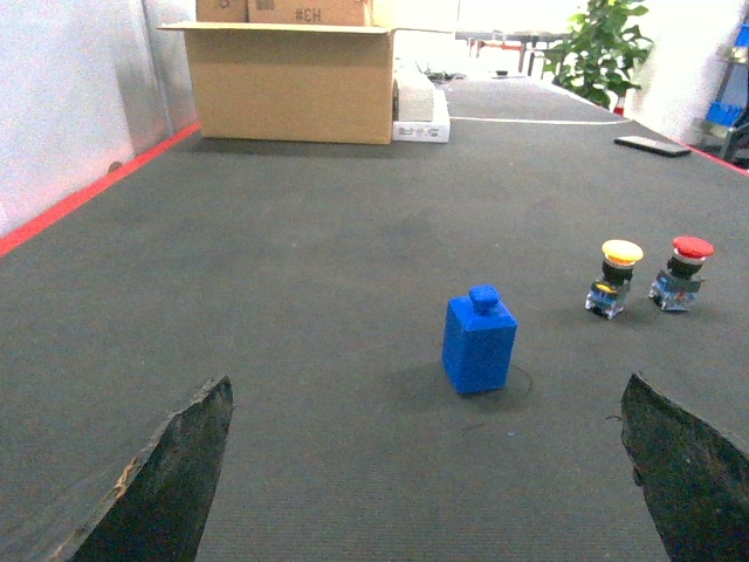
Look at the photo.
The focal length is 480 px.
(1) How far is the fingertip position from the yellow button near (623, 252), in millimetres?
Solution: It measures 447 millimetres.
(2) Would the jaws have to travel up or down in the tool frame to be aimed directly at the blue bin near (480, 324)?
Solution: To aim directly at the blue bin near (480, 324), the end effector must shift, in its own frame, down.
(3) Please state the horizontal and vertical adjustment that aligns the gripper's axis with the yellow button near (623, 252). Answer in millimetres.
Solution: It's 234 millimetres to the right and 137 millimetres down.
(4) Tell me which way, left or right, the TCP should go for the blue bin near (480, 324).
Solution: Right, no doubt.
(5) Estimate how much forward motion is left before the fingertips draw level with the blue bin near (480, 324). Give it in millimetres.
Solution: Something like 237 millimetres.
